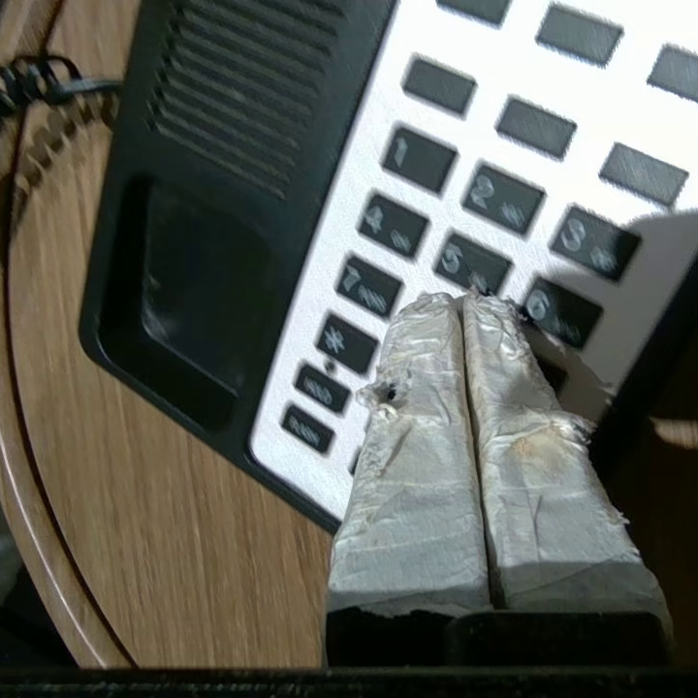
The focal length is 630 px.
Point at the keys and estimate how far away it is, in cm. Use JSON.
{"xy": [498, 198], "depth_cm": 11.9}
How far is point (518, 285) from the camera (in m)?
0.121
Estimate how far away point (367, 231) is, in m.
0.132
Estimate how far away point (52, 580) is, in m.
0.240
